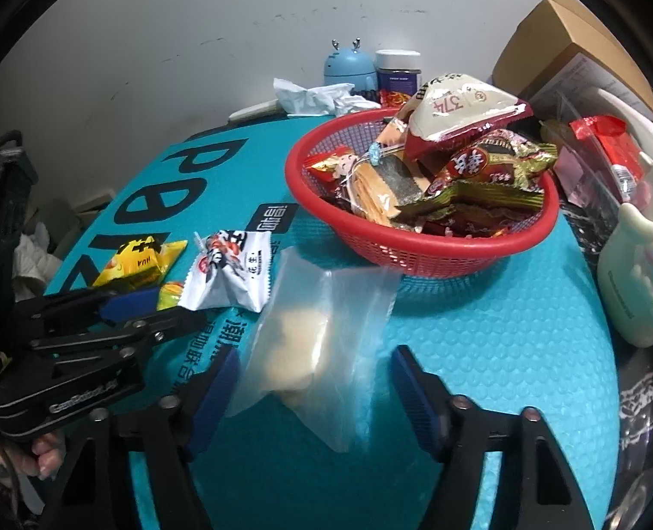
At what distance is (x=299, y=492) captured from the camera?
0.088 metres

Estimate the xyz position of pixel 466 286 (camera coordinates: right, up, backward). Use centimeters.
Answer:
(8.6, -1.2, -14.5)

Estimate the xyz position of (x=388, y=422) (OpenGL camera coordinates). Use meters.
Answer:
(0.030, -0.073, -0.106)

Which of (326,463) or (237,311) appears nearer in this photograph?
(326,463)

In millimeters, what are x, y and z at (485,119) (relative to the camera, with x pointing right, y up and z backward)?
(96, 89, -121)

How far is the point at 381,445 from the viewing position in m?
0.100

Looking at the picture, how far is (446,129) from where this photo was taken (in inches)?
5.08

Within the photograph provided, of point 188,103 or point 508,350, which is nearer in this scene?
point 508,350

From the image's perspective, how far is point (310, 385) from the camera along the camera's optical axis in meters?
0.123

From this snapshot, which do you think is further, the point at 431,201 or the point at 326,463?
the point at 431,201

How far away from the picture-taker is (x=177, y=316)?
0.129 metres

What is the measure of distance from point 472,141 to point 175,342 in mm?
225

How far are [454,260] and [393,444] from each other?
89 mm

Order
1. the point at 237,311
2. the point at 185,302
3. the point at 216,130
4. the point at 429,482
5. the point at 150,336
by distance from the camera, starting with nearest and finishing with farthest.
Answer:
the point at 429,482 → the point at 150,336 → the point at 185,302 → the point at 237,311 → the point at 216,130

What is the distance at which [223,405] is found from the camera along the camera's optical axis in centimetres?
8.4

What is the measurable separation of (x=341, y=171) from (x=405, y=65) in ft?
0.950

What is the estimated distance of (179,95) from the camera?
0.419 m

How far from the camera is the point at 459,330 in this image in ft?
0.424

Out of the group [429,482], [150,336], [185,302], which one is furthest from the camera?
[185,302]

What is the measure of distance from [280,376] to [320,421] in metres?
0.031

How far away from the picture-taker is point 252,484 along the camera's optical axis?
92 mm

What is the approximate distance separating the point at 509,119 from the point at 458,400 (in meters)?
0.160

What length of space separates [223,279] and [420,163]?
0.461ft
